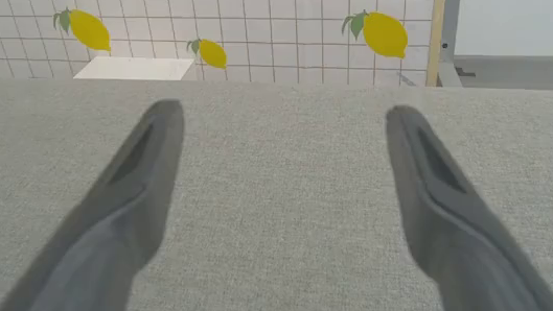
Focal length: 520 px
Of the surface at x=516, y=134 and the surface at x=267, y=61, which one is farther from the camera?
the surface at x=267, y=61
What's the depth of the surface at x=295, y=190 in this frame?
33.3cm
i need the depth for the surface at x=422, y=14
88.8cm
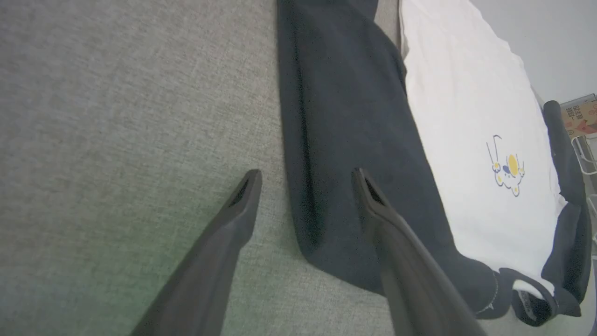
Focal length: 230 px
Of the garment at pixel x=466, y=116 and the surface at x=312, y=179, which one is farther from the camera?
the garment at pixel x=466, y=116
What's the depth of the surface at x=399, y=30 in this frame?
20.1cm
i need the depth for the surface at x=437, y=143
19.5cm
